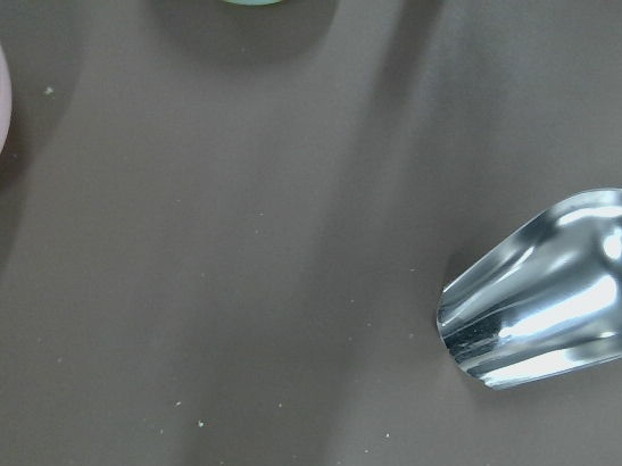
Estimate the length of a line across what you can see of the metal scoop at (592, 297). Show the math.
True span ≈ 10.0 cm
Endpoints: (564, 199), (611, 361)
Span in the image = √((611 - 564)² + (361 - 199)²) = 169 px
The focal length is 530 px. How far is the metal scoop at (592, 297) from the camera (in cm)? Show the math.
Depth = focal length · true span / span in the image = 530 · 10.0 / 169 = 31.4 cm
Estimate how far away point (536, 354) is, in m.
0.318
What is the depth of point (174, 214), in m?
0.347
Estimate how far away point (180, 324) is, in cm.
33.8
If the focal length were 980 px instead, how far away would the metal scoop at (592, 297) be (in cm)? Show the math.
Depth = focal length · true span / span in the image = 980 · 10.0 / 169 = 58.0 cm
